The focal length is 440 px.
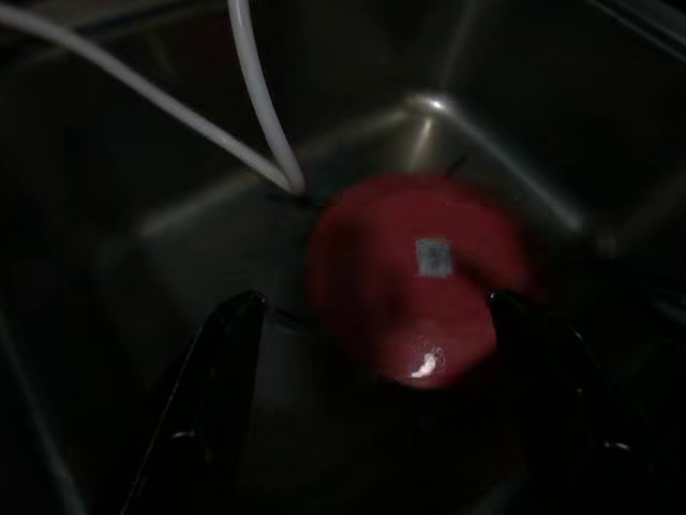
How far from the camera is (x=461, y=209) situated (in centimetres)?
37.9

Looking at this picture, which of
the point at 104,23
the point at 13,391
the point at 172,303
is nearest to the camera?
the point at 13,391

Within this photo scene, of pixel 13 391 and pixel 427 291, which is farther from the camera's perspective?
pixel 427 291

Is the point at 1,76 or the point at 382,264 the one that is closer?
the point at 1,76

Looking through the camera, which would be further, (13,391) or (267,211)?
(267,211)

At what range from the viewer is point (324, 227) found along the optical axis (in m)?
0.36

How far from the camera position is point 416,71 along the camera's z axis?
447 mm

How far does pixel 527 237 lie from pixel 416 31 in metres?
0.22

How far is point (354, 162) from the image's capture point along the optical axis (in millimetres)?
451

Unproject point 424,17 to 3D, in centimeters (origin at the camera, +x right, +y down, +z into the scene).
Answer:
(7.1, -21.9, 39.9)

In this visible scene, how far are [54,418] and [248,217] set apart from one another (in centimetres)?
24.6

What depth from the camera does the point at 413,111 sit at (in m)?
0.47

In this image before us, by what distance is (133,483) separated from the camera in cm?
6.3

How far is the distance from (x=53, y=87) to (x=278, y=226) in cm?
19.9

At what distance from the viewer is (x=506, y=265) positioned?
14.00 inches

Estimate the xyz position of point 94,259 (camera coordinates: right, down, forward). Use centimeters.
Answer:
(-18.8, 0.2, 32.3)

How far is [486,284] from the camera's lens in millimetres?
346

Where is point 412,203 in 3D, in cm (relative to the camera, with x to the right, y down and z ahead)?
(5.6, -4.5, 37.6)

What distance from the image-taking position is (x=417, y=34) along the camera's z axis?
41.0 cm

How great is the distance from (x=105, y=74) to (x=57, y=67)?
25 mm

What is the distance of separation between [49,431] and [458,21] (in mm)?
440

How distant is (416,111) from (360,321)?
0.26 meters

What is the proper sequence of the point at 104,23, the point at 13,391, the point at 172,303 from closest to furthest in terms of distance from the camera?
the point at 13,391, the point at 104,23, the point at 172,303
